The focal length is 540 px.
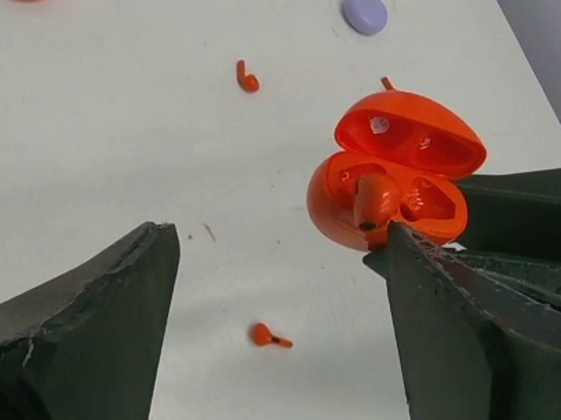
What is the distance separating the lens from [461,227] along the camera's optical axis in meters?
0.16

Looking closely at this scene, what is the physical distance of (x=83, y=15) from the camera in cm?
43.0

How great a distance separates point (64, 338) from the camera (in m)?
0.08

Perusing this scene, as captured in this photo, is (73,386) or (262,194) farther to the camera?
(262,194)

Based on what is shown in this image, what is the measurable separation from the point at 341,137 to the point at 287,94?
1.130 feet

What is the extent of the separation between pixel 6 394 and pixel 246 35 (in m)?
0.47

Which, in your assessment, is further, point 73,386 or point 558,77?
point 558,77

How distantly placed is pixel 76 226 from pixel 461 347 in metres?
0.34

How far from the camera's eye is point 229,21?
493 mm

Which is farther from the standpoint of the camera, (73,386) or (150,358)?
(150,358)

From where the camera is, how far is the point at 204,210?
0.42 m

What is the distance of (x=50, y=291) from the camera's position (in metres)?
0.10

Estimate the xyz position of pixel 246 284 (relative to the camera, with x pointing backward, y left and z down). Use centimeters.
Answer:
(-41.3, 2.6, 5.5)

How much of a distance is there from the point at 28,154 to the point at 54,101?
0.05 m

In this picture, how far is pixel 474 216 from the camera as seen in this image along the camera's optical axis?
0.625 feet

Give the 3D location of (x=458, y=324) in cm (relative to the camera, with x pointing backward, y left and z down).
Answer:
(-8.6, -2.8, 1.8)

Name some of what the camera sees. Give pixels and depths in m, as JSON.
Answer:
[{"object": "loose earbud", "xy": [270, 336], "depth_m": 0.399}, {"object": "table", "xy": [113, 192], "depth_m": 0.393}, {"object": "case", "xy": [335, 210], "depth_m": 0.162}]

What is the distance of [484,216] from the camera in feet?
0.62
